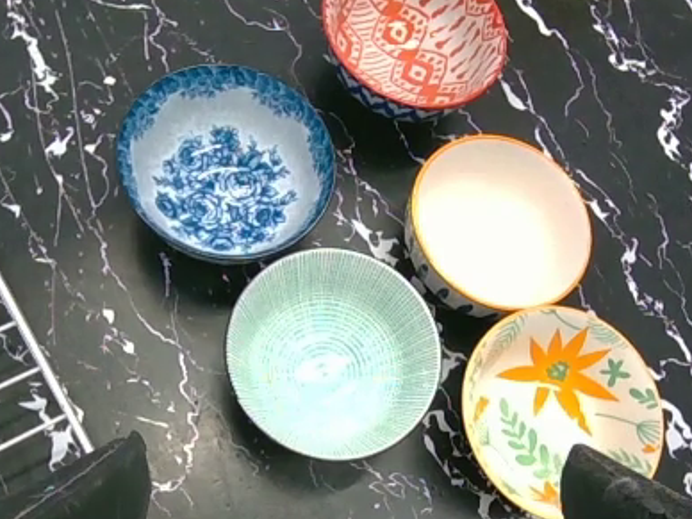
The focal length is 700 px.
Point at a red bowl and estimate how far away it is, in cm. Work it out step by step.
Position in the image: (414, 27)
Endpoints: (334, 53), (495, 0)
Size in the image = √((495 − 334)² + (53 − 0)²) = 169 px
Physical size ≈ 10.7 cm
Depth = focal length × physical size ÷ size in the image = 700 × 10.7 ÷ 169 = 44.3 cm
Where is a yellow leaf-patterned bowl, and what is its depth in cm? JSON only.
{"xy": [553, 377], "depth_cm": 42.8}
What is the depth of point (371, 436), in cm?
36.3
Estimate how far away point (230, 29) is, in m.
0.46
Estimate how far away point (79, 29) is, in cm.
43.4
